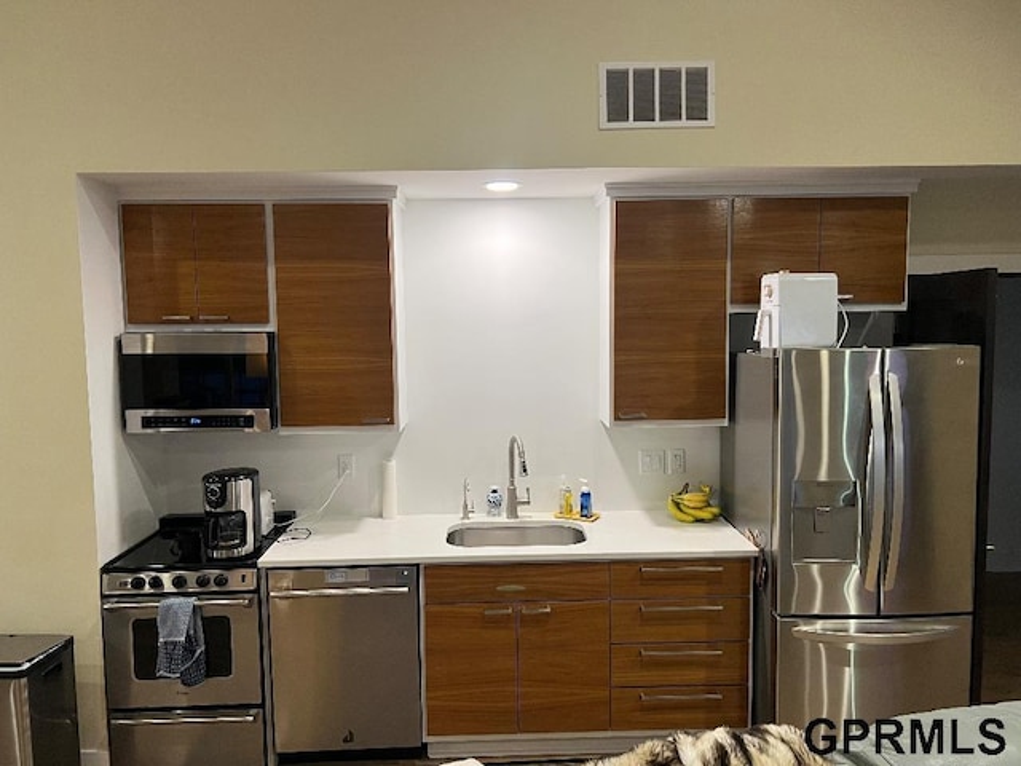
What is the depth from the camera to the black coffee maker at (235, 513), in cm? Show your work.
Edges: (230, 468), (234, 559)
Real size parallel to the image plane ≈ 37.7 cm
Size in pixels = √((234 − 230)² + (559 − 468)²) = 91 px
Focal length ≈ 780 px
Distance from the camera = focal length × real size / size in pixels = 780 × 37.7 / 91 = 323.1 cm
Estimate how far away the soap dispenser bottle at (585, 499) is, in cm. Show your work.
Edges: (584, 478), (586, 519)
Real size parallel to the image plane ≈ 19.5 cm
Size in pixels = √((586 − 584)² + (519 − 478)²) = 41 px
Distance from the camera = focal length × real size / size in pixels = 780 × 19.5 / 41 = 371.0 cm
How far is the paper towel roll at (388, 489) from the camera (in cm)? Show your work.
Edges: (389, 459), (389, 519)
Real size parallel to the image plane ≈ 29.2 cm
Size in pixels = 519 − 459 = 60 px
Distance from the camera = focal length × real size / size in pixels = 780 × 29.2 / 60 = 379.6 cm
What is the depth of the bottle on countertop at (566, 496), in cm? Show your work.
Edges: (565, 474), (565, 518)
Real size parallel to the image plane ≈ 21.5 cm
Size in pixels = 518 − 474 = 44 px
Distance from the camera = focal length × real size / size in pixels = 780 × 21.5 / 44 = 381.1 cm
